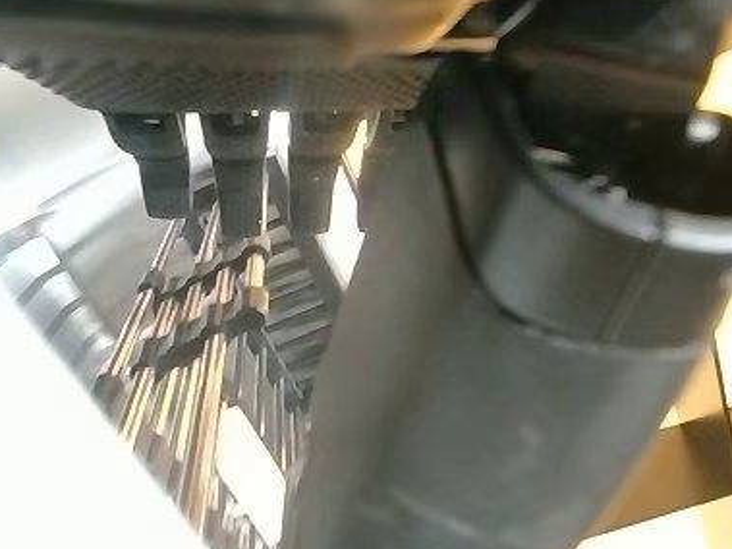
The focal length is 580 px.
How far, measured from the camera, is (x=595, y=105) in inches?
2.38

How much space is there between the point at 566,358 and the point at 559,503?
26 mm

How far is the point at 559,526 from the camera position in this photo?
0.081 meters

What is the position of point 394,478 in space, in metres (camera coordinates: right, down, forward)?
(0.004, 0.027, 0.079)

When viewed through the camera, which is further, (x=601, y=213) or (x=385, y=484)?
(x=385, y=484)

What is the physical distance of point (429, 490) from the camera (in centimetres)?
7.9

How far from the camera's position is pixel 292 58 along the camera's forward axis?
0.206 ft

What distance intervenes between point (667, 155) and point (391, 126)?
0.031 meters

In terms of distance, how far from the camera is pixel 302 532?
10.1 cm

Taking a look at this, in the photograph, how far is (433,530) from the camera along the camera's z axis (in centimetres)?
8.3

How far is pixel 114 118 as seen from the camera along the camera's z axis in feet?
0.319

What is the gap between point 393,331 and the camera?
0.072 meters

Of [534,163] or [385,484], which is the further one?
[385,484]

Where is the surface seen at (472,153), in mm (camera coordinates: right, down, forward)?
(10, -12, 58)

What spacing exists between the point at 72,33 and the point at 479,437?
64 millimetres

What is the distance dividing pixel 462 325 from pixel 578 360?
12 mm

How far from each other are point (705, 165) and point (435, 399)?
0.122 feet

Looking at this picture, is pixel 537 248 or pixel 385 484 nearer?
pixel 537 248

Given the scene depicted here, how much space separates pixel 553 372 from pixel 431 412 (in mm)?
15

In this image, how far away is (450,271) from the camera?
63 millimetres

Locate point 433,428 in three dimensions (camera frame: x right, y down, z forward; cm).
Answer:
(0.8, 1.9, 7.3)
